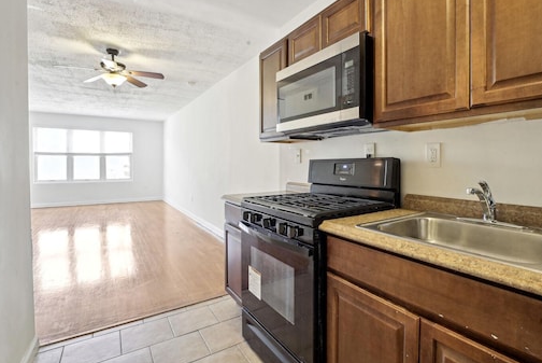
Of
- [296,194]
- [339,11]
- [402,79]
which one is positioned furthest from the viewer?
[296,194]

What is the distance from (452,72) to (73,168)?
8953mm

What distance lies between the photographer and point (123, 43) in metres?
3.14

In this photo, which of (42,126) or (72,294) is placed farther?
(42,126)

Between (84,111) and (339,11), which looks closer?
(339,11)

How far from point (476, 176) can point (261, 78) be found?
1.75 meters

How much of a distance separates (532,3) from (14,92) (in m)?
2.40

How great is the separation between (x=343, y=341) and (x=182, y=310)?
1.63m

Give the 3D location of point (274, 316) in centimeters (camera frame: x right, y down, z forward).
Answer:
(3, 75, 163)

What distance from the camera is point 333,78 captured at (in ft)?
4.98

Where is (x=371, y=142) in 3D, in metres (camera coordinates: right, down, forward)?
(0.67, -0.26, 1.77)

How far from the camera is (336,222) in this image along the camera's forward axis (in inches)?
50.0

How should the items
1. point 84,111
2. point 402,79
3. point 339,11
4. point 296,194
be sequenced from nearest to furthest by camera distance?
point 402,79, point 339,11, point 296,194, point 84,111

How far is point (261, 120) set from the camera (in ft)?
7.79

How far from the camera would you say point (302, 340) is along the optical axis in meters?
1.40

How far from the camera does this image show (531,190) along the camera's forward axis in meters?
1.08

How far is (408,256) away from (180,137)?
6.66 m

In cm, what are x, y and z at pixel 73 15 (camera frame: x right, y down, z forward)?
(-171, -146, 257)

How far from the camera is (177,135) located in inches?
279

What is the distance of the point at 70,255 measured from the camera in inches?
153

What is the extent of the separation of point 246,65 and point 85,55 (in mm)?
1899

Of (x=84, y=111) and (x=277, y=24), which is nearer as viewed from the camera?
(x=277, y=24)

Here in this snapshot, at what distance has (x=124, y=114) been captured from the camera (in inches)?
298
